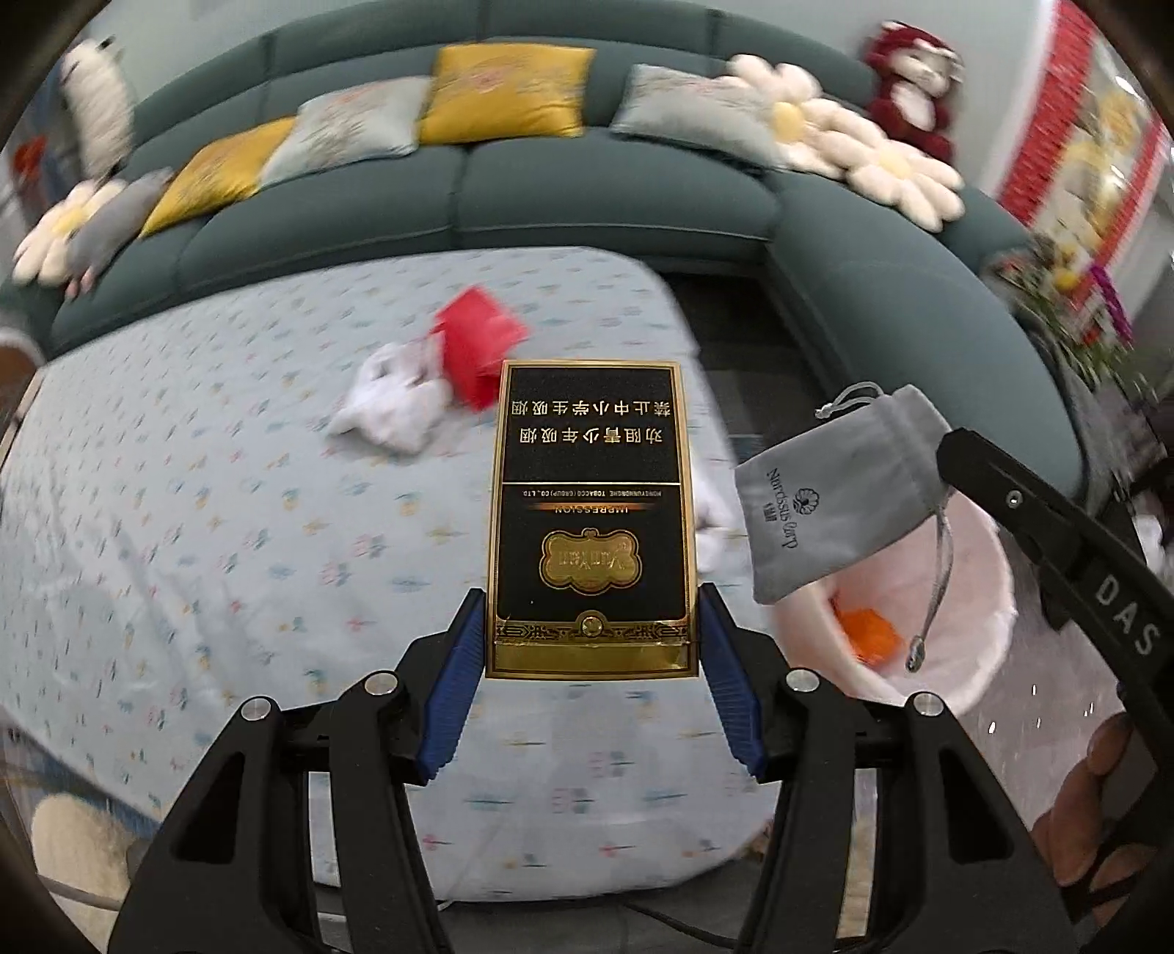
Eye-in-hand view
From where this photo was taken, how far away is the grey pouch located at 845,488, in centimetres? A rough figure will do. About 16 centimetres.
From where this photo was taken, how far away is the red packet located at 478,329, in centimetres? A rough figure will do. About 33 centimetres.
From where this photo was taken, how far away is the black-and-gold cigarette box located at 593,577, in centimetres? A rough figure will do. About 11 centimetres.
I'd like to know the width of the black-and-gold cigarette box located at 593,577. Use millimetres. It's about 53 millimetres across.
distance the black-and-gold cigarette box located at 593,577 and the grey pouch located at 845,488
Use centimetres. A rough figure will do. Looks like 11 centimetres.
